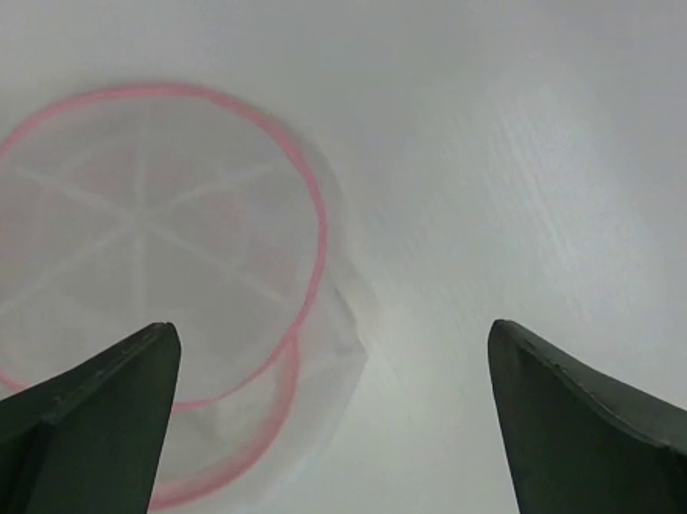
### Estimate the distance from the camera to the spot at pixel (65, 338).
Approximately 11.8 inches.

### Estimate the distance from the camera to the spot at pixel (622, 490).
Approximately 3.1 inches.

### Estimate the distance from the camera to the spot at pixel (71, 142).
Approximately 11.2 inches.

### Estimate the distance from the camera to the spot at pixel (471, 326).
Approximately 12.0 inches.

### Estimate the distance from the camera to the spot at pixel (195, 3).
Approximately 10.8 inches.

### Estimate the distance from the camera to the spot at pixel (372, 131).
Approximately 11.3 inches.

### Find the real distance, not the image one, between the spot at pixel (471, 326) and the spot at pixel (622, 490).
My estimate is 8.9 inches.

